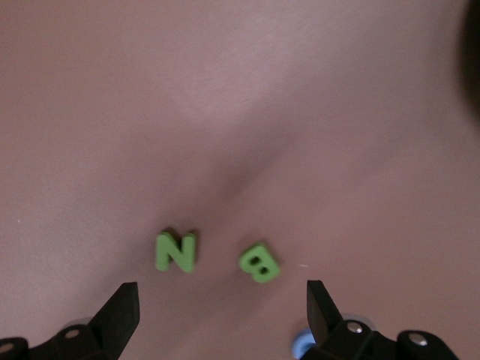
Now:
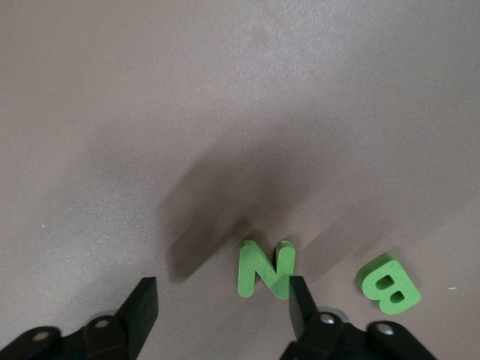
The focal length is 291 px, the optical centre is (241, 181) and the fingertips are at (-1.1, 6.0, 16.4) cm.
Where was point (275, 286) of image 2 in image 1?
[182, 263]
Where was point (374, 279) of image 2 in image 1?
[248, 259]
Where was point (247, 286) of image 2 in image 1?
[163, 263]
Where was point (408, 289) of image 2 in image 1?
[271, 266]
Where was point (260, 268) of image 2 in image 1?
[170, 250]
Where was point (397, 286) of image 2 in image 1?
[263, 263]
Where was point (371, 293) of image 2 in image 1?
[246, 268]
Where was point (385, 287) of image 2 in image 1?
[255, 264]
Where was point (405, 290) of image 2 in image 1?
[268, 266]
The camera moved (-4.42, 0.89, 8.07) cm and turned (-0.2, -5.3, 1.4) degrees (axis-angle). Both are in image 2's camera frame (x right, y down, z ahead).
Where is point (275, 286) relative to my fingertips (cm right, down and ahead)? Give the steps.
Match in image 1: (182, 263)
Lens distortion: small
Corrected for the turn = (182, 263) rotated by (0.2, 5.3, -1.4) degrees = (212, 262)
Disparity in x = 212 - 275 = -63 px
Pixels from centre = 212 - 241 = -29 px
Depth = (focal length * move right - pixels from centre * move ahead) / disparity = (291 * (-4.42) - (-29) * 8.07) / (-63) = (-1286.22 - (-234.03)) / (-63) = -1052.19 / (-63) = 16.7 cm
Right of the camera = (x - centre x) * depth / focal length = (275 - 241) * 16.7 / 291 = 2.0 cm
Down from the camera = (y - centre y) * depth / focal length = (286 - 181) * 16.7 / 291 = 6.0 cm
Offset = (right, down, depth) - fingertips = (2.0, 6.0, 16.7) - (-1.1, 6.0, 16.4) = (3.1, 0.0, 0.3) cm
If I closed now, would that point be between the fingertips? maybe
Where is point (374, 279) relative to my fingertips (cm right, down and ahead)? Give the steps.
Match in image 1: (248, 259)
Lens distortion: small
Corrected for the turn = (248, 259) rotated by (0.2, 5.3, -1.4) degrees = (277, 258)
Disparity in x = 277 - 374 = -97 px
Pixels from centre = 277 - 241 = 36 px
Depth = (focal length * move right - pixels from centre * move ahead) / disparity = (291 * (-4.42) - 36 * 8.07) / (-97) = (-1286.22 - 290.52) / (-97) = -1576.74 / (-97) = 16.3 cm
Right of the camera = (x - centre x) * depth / focal length = (374 - 241) * 16.3 / 291 = 7.4 cm
Down from the camera = (y - centre y) * depth / focal length = (279 - 181) * 16.3 / 291 = 5.5 cm
Offset = (right, down, depth) - fingertips = (7.4, 5.5, 16.3) - (-1.1, 6.0, 16.4) = (8.5, -0.5, -0.1) cm
If I closed now, would that point be between the fingertips? no
